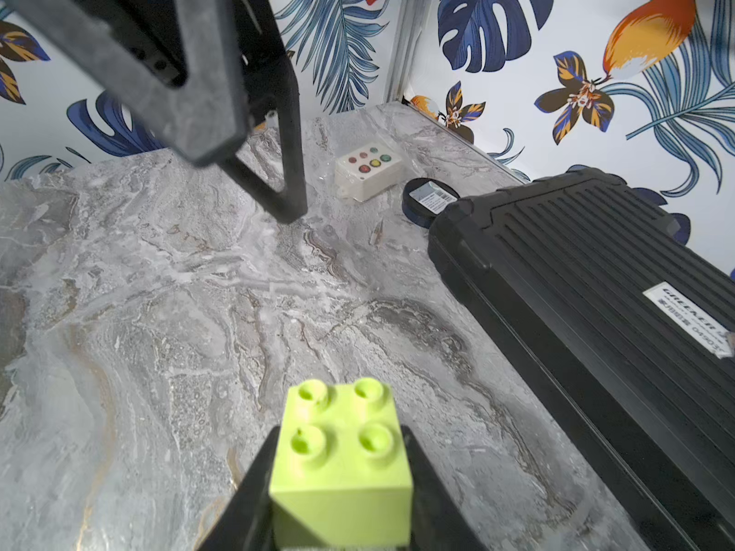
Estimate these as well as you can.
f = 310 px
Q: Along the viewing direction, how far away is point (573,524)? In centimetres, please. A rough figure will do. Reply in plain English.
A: I'd estimate 24 cm.
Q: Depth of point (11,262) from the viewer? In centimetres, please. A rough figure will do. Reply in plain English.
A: I'd estimate 28 cm.
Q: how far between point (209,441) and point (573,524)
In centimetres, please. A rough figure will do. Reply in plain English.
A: Best guess: 28 cm.
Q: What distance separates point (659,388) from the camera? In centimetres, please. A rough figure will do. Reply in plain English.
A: About 24 cm.
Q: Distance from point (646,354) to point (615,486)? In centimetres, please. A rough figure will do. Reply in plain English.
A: ~10 cm
